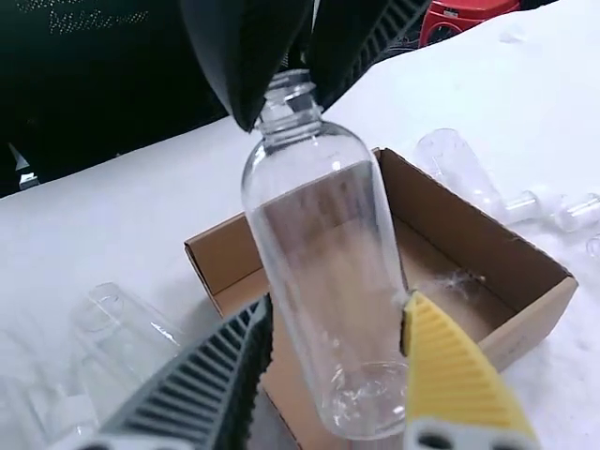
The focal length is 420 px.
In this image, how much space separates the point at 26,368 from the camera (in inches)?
10.86

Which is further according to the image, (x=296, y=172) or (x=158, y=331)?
(x=158, y=331)

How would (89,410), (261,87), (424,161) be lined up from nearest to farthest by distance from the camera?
1. (261,87)
2. (89,410)
3. (424,161)

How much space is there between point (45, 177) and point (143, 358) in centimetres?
49.2

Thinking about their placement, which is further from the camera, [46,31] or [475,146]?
[46,31]

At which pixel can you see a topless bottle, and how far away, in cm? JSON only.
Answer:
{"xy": [323, 281], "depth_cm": 13.1}

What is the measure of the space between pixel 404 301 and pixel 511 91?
398mm

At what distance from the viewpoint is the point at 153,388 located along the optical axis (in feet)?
0.295

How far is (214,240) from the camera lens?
275mm

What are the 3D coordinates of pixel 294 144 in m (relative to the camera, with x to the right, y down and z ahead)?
(-0.002, -0.023, 0.121)

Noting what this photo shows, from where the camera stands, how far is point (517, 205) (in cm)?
31.7

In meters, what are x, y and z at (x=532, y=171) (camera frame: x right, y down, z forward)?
(0.195, -0.045, 0.355)

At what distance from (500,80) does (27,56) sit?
53.0cm

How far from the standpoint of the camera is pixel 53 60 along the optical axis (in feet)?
1.592

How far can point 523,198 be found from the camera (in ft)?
1.056

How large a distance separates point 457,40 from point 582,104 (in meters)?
0.196

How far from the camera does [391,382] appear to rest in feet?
0.474

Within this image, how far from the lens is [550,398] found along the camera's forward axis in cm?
22.2
